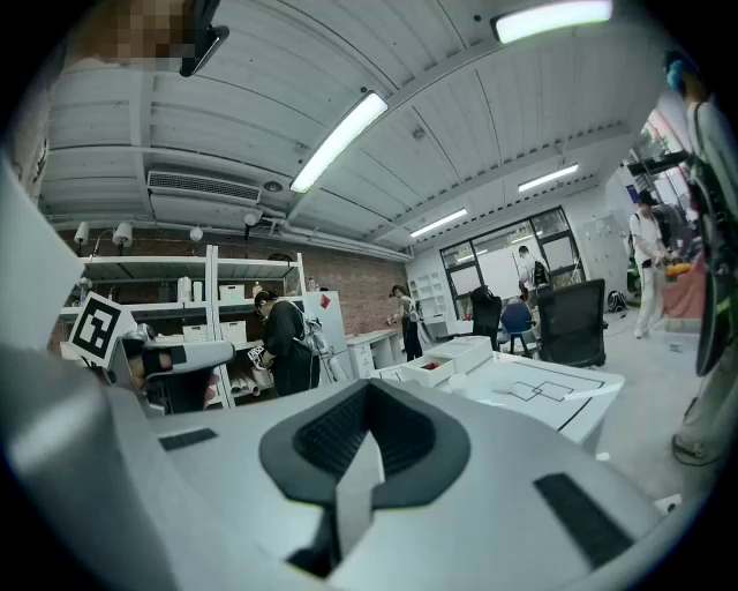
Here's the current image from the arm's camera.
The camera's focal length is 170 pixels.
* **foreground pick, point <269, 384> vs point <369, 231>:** Point <269, 384>.
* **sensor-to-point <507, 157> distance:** 5.9 ft.
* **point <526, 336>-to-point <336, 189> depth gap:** 3.5 ft.
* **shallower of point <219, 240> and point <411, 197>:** Point <219, 240>.
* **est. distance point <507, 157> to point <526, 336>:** 8.4 ft.
